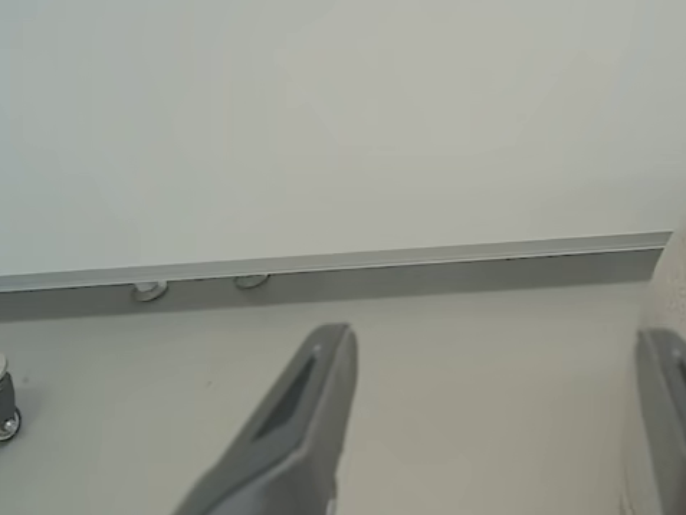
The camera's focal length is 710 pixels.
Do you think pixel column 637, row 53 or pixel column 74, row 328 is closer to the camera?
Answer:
pixel column 637, row 53
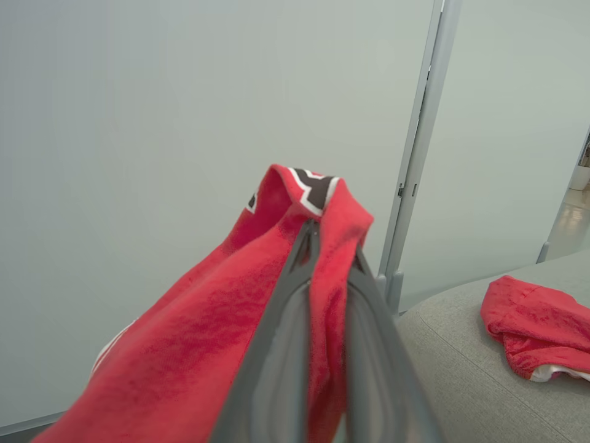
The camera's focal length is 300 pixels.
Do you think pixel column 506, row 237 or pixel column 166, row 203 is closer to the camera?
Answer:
pixel column 166, row 203
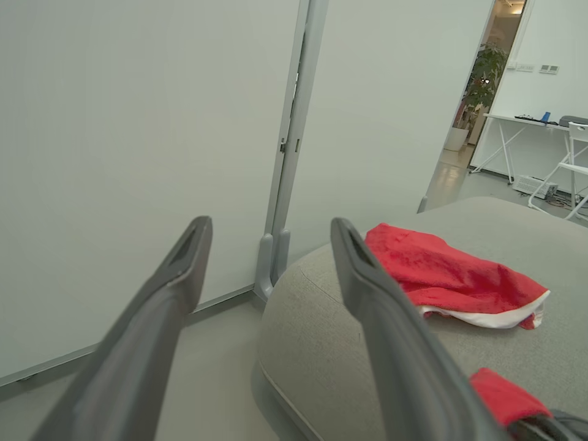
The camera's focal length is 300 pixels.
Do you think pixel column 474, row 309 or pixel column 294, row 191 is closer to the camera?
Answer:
pixel column 474, row 309
